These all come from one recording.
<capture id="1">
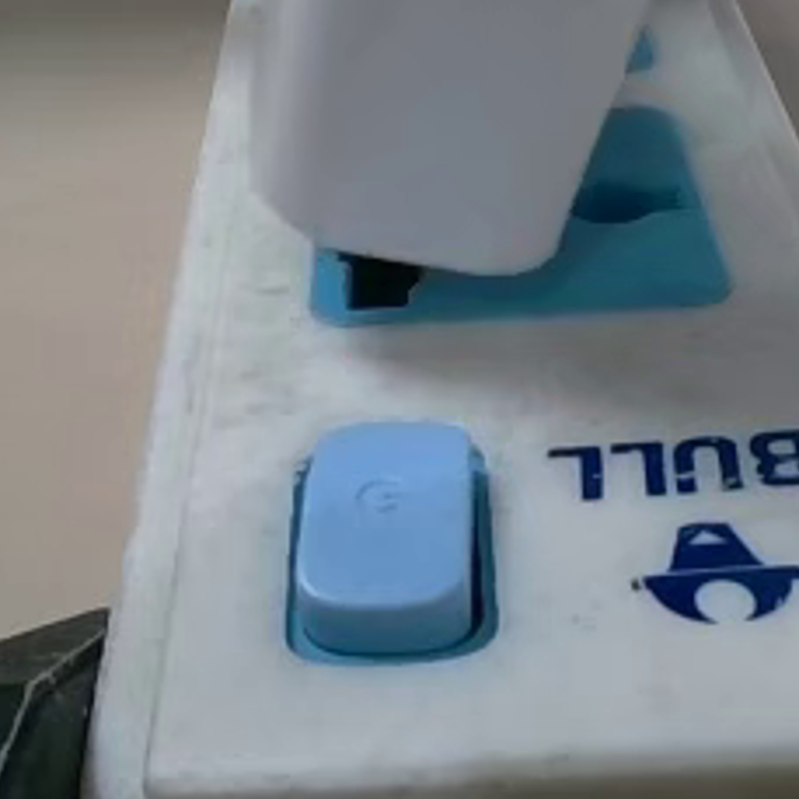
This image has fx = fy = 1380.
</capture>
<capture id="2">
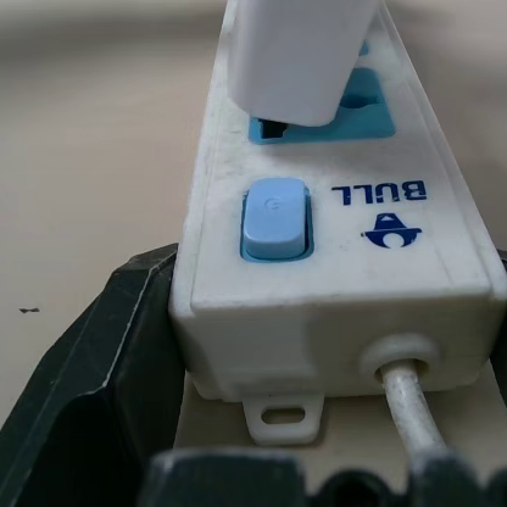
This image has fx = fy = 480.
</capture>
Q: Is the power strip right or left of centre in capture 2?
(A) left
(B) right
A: (B)
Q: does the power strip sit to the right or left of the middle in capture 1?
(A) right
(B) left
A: (A)
